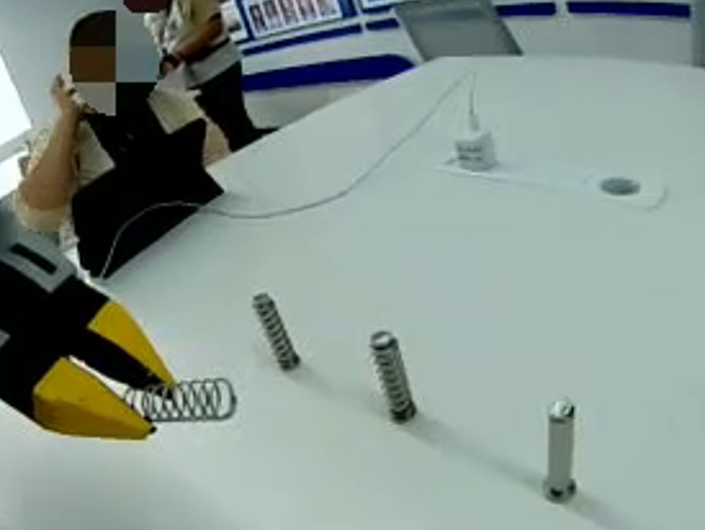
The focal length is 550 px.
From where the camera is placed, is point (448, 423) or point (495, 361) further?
point (495, 361)

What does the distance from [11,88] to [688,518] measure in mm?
4806

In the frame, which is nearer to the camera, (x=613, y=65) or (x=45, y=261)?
(x=45, y=261)

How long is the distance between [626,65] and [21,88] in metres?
4.444

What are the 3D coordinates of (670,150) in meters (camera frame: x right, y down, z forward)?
(0.354, -0.137, 0.522)

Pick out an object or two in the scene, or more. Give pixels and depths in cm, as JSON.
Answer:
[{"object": "bare pin", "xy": [564, 446], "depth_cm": 21.0}]

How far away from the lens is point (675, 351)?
285 millimetres

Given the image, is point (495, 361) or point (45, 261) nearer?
point (45, 261)

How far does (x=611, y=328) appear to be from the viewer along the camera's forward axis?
0.319 meters

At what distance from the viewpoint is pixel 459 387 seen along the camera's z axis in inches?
12.29

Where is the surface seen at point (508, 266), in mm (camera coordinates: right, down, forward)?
(121, -1, 409)

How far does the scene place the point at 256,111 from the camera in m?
4.164

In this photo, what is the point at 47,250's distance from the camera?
8.37 inches

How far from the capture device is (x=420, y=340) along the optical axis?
360 mm

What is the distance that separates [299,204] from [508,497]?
18.25 inches

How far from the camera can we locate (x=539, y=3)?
208.2 centimetres

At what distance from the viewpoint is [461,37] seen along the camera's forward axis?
5.300ft

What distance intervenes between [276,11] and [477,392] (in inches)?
140.21
